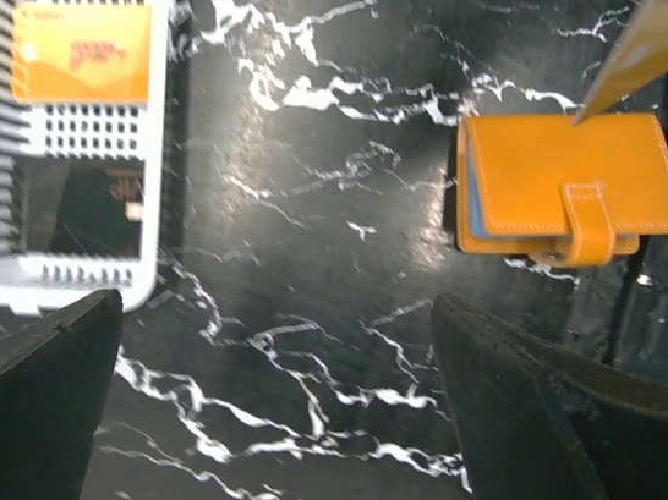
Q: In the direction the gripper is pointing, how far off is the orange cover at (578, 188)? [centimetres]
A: Roughly 11.1 centimetres
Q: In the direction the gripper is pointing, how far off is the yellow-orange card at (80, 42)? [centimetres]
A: Roughly 19.7 centimetres
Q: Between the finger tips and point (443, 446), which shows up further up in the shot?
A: The finger tips
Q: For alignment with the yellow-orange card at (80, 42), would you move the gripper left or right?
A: Left
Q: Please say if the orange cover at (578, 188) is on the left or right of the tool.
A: Right
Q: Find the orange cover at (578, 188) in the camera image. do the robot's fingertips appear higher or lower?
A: Lower
